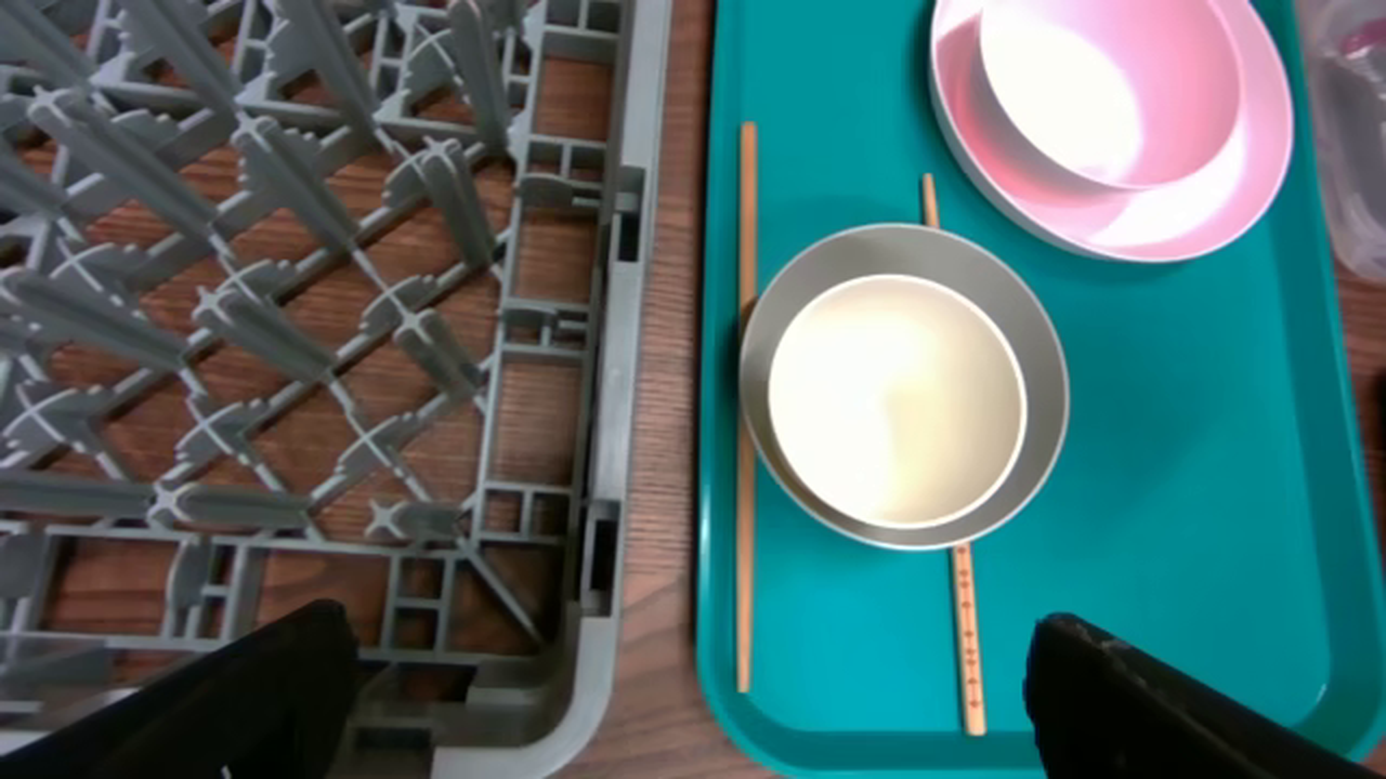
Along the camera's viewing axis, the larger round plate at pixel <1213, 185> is 34.0 centimeters out.
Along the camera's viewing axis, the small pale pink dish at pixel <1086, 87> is 34.6 centimeters out.
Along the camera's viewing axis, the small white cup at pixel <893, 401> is 21.5 centimeters out.
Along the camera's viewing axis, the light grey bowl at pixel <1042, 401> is 25.4 centimeters out.
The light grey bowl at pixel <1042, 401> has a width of 11.9 centimeters.
